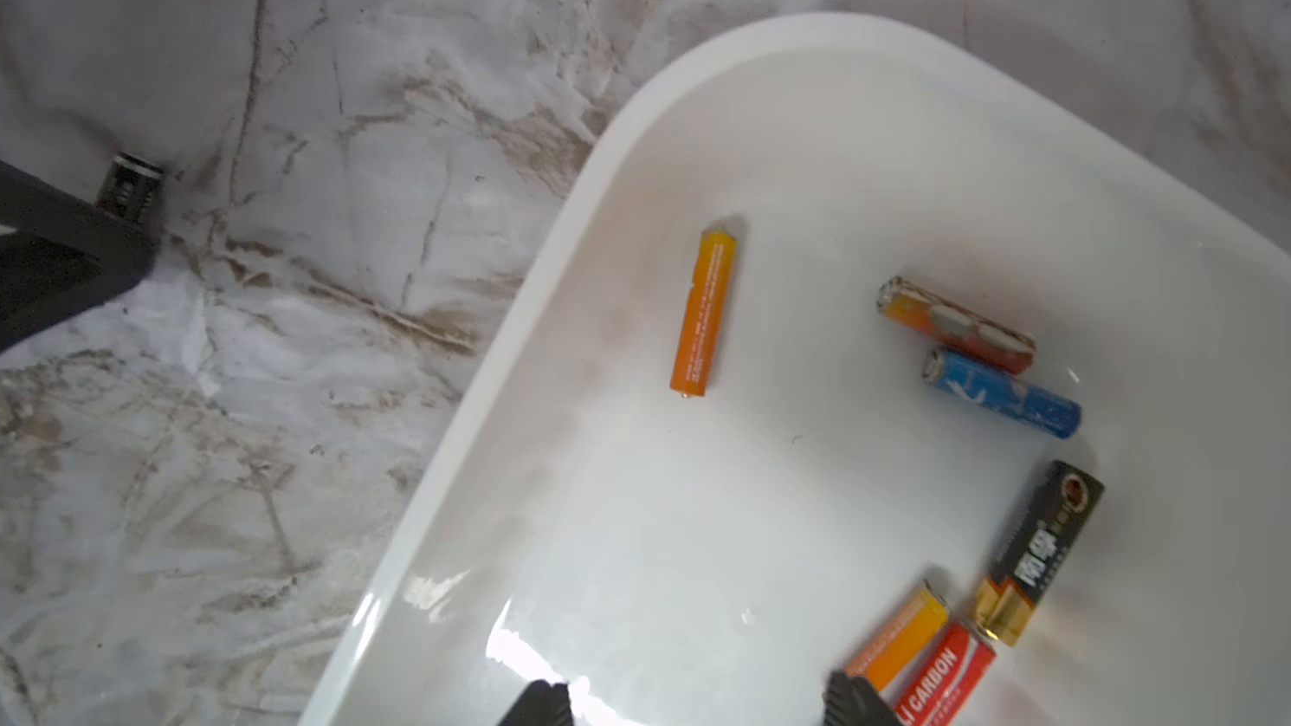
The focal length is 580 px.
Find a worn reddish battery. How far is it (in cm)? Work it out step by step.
Location: (912, 305)
Edges: (879, 291), (1031, 361)
Span in the image = √((1031 - 879)² + (361 - 291)²) = 167 px
Physical span ≈ 4.6 cm
Depth = focal length × physical span / span in the image = 580 × 4.6 / 167 = 16.0 cm
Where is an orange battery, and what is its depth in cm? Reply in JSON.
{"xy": [704, 312], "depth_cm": 16.3}
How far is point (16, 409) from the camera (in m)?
0.174
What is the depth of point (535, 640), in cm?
17.3
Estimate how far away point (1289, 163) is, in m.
0.168
